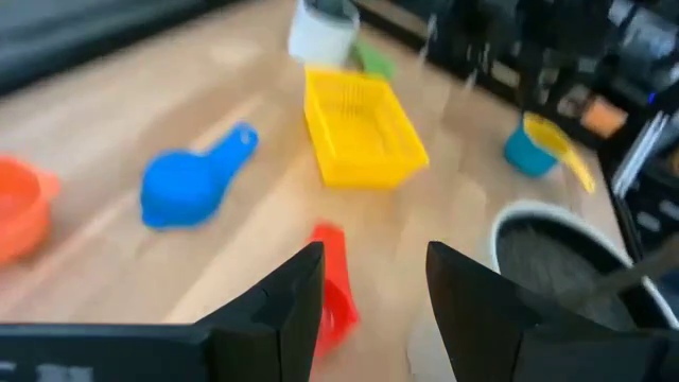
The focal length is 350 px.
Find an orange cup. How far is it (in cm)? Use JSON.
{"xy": [29, 186], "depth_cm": 22.8}
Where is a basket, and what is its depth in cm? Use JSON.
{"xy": [366, 121], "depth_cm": 46.9}
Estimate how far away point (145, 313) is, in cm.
23.5
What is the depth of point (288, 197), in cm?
34.4
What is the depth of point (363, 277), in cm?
31.6
